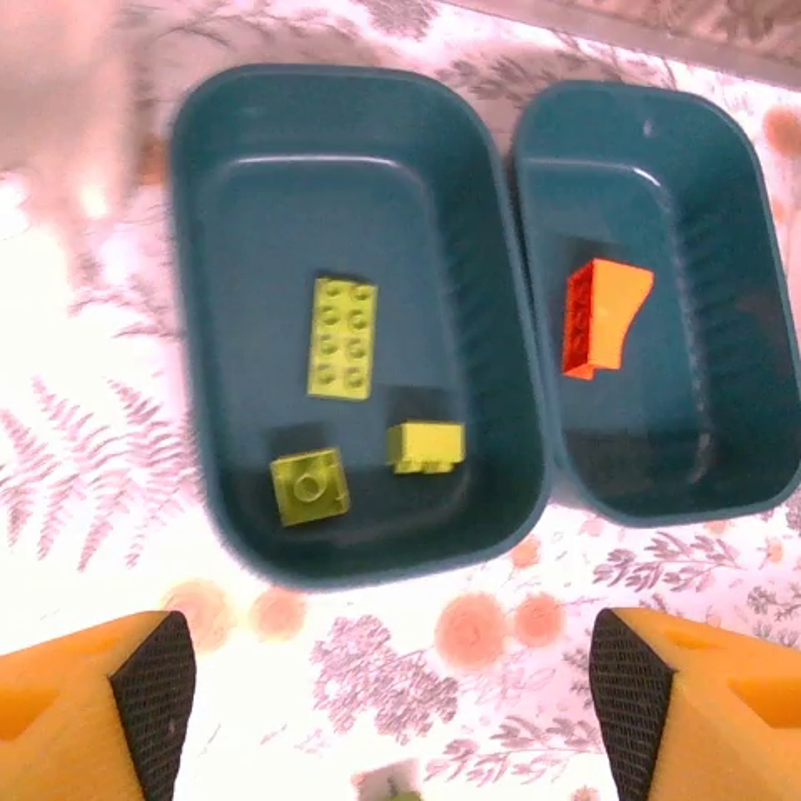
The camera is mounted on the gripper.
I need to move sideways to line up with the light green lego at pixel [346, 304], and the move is 21 millimetres to the left.
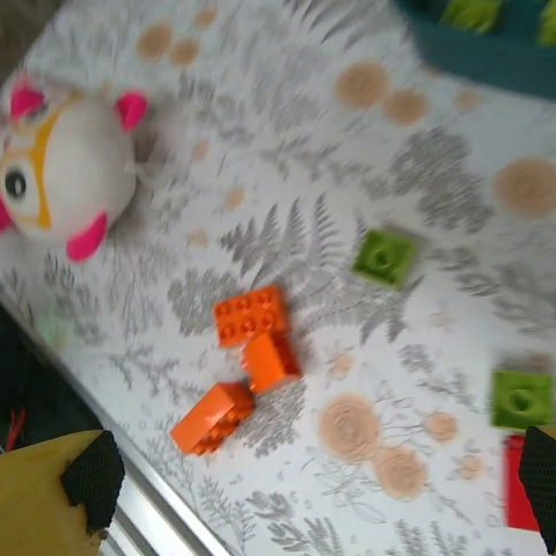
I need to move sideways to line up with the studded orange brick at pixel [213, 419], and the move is 65 millimetres to the left.
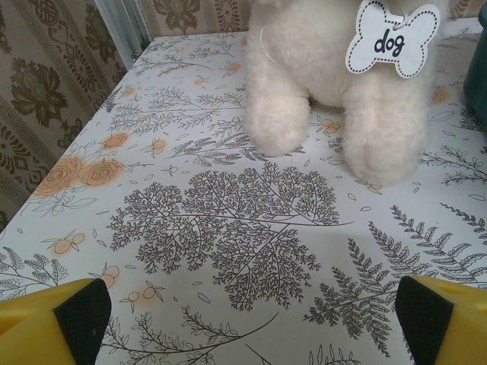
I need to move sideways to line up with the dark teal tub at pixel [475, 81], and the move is 165 millimetres to the right.
